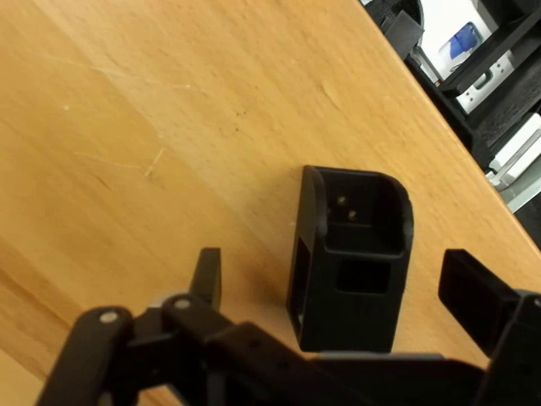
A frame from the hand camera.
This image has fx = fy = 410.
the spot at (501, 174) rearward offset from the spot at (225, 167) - 24.3 cm
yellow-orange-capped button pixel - can't see any yellow-orange-capped button
